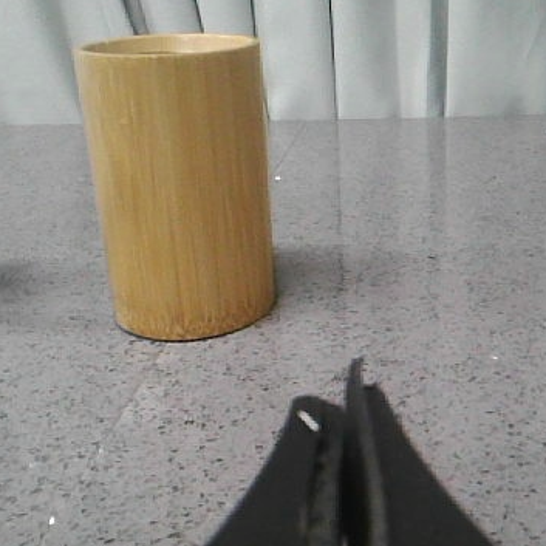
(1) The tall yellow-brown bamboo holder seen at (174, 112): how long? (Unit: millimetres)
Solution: 148 mm
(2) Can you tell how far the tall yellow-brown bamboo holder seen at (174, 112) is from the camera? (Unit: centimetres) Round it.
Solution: 31 cm
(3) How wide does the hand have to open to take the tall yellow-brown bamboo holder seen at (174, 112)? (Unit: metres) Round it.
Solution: 0.08 m
